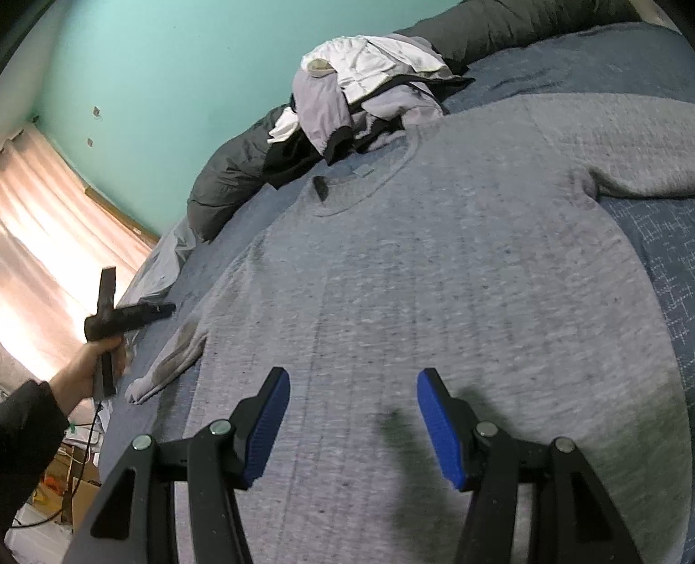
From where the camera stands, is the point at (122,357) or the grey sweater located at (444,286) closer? The grey sweater located at (444,286)
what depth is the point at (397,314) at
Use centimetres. 18.4 cm
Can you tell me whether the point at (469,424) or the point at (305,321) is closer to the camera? The point at (469,424)
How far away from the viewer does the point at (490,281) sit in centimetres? 15.1 cm
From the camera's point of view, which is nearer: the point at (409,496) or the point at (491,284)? The point at (409,496)
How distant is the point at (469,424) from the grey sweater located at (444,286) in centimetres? 11.0 cm
